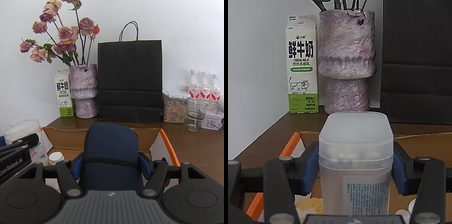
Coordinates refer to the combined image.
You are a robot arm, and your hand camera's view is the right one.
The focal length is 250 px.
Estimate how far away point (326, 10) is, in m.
0.530
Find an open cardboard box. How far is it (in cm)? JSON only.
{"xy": [441, 139], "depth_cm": 31.8}
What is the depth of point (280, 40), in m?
0.676
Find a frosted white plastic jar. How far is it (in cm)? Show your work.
Location: (355, 156)
Edges: (319, 164), (392, 164)
Size in the image = 392 - 319 = 73 px
True size ≈ 3.6 cm
Depth = focal length × true size / size in the image = 250 × 3.6 / 73 = 12.3 cm
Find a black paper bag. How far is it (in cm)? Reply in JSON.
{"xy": [439, 49], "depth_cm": 50.8}
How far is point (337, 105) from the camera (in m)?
0.577
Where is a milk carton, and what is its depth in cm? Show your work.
Location: (301, 66)
Edges: (300, 15), (303, 113)
Size in the image = √((303 - 300)² + (113 - 15)²) = 98 px
True size ≈ 23.8 cm
Depth = focal length × true size / size in the image = 250 × 23.8 / 98 = 60.7 cm
